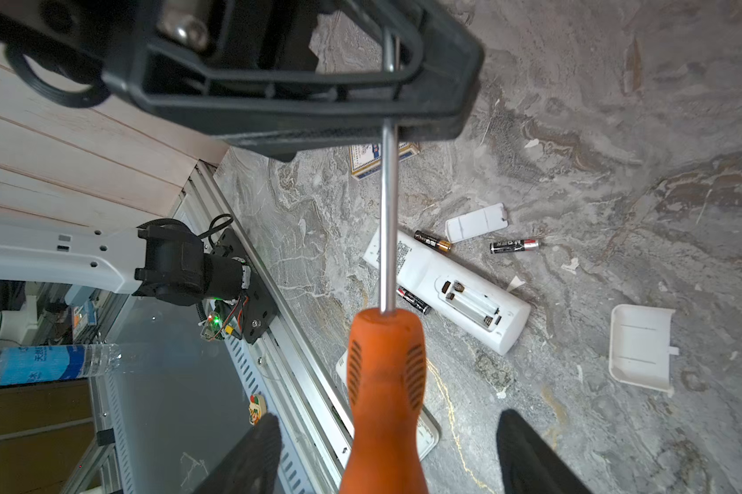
Which would a tape measure from the camera show a bigger reading for, the white remote control at x=449, y=284 or the orange-handled screwdriver at x=384, y=390? -> The white remote control
If the arm jogs its gripper a bit to the right in the camera image, does that move it away from or toward the white remote control at x=449, y=284? -> Toward
If the camera were focused on the orange-handled screwdriver at x=384, y=390, would switching to the white remote control at x=449, y=284 mean focusing nearer? -> No
